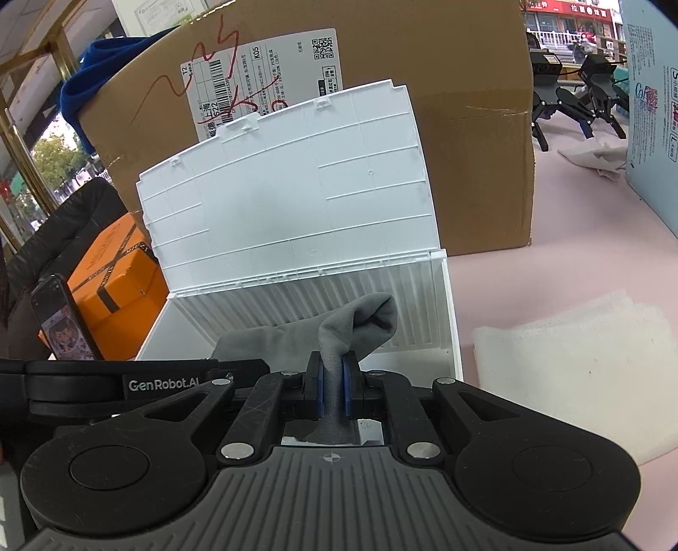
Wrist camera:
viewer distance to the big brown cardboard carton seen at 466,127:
201 millimetres.
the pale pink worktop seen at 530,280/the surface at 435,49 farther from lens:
The pale pink worktop seen at 530,280.
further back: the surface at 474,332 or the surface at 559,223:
The surface at 559,223.
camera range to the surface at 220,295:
228 millimetres.
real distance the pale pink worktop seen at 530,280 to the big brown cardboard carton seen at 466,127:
147 millimetres.
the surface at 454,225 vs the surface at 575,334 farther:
The surface at 454,225.
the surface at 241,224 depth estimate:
204 millimetres.
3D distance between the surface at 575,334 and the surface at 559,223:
151 millimetres.
